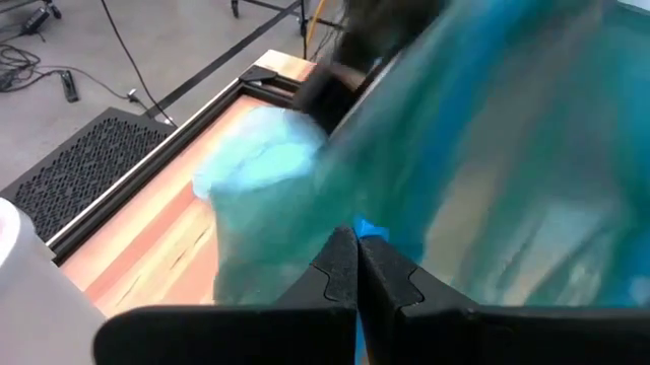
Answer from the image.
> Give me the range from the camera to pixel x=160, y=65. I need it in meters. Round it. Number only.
2.1
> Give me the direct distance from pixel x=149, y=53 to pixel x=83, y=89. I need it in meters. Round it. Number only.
0.5
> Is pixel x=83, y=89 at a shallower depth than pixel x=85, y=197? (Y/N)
N
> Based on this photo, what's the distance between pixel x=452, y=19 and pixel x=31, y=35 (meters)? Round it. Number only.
3.0
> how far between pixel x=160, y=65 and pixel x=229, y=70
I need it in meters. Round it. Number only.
0.4
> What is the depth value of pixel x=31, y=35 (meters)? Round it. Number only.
2.2
